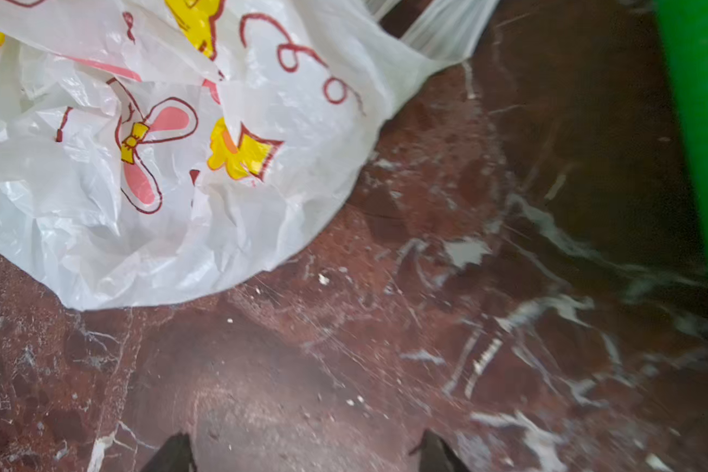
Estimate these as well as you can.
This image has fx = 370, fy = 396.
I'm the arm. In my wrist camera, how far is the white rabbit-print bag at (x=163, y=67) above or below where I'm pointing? 79 mm up
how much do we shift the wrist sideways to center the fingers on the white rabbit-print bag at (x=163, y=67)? 70 mm to the left
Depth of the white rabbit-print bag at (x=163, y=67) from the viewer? Approximately 181 mm
